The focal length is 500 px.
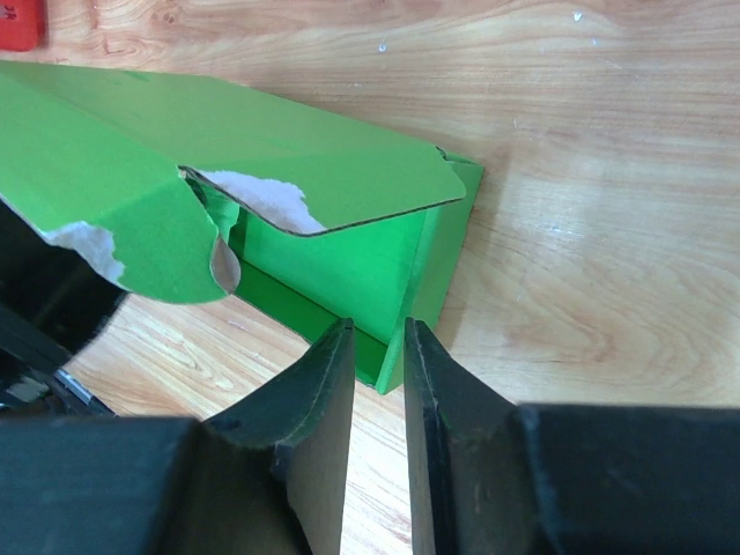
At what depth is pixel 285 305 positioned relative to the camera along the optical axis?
0.207 meters

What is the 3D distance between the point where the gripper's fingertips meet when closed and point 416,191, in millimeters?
50

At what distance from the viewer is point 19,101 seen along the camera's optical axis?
0.382ft

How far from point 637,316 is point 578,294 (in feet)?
0.056

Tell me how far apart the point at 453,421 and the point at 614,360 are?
9.1cm

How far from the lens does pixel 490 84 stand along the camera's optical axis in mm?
155

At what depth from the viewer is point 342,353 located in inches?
4.65

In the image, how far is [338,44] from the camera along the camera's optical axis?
0.626ft

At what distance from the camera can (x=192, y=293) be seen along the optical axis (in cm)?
9.1

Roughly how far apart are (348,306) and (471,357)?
0.051 m

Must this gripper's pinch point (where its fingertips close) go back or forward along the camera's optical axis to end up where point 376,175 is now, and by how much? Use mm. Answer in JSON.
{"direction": "back", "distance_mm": 30}

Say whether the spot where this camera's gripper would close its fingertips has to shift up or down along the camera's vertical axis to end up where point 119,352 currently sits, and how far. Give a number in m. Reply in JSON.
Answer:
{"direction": "down", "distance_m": 0.036}

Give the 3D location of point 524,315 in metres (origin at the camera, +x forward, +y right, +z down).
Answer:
(0.159, 0.050, 0.012)

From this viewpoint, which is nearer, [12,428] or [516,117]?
[12,428]

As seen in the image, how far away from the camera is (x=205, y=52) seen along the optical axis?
24.4 cm

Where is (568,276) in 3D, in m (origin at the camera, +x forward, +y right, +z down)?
(0.148, 0.060, 0.000)

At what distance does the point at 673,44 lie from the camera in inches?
4.84

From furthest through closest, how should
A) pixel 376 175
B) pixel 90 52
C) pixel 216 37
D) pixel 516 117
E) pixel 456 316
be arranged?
pixel 90 52 > pixel 216 37 > pixel 456 316 > pixel 516 117 > pixel 376 175

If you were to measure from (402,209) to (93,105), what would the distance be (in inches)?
3.13

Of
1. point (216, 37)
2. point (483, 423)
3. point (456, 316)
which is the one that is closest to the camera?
point (483, 423)

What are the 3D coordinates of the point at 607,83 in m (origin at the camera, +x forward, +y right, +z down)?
(0.134, 0.065, -0.053)

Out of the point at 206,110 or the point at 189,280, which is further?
the point at 206,110

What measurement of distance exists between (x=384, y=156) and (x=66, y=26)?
325mm

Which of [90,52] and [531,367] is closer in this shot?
[531,367]

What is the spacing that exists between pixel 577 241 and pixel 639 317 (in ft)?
0.090

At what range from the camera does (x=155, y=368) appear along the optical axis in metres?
0.325

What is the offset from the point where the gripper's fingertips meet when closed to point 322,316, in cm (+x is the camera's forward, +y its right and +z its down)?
(5.1, -1.6, -0.2)
